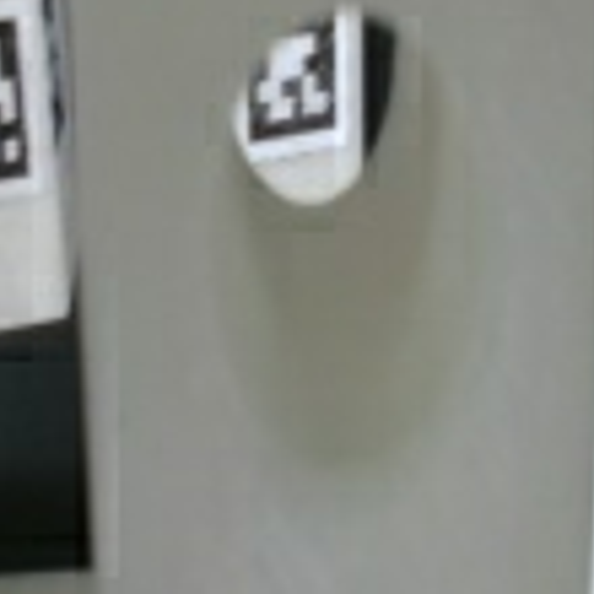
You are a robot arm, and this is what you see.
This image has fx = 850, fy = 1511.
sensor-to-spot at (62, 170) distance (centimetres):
18.7
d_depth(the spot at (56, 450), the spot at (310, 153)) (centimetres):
3.7
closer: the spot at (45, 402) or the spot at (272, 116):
spot at (272, 116)
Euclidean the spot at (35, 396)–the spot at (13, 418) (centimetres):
0.7
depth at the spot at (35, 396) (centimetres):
23.0
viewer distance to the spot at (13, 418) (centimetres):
23.1
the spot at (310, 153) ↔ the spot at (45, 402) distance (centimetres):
8.7
